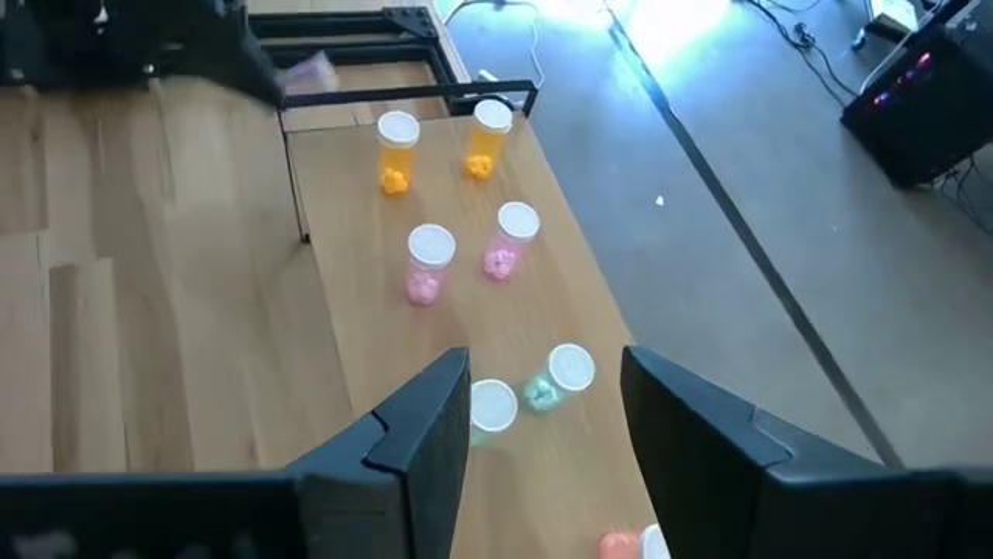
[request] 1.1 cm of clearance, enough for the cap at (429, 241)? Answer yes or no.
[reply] No.
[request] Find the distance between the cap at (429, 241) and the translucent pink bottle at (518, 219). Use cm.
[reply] Approximately 5.9 cm.
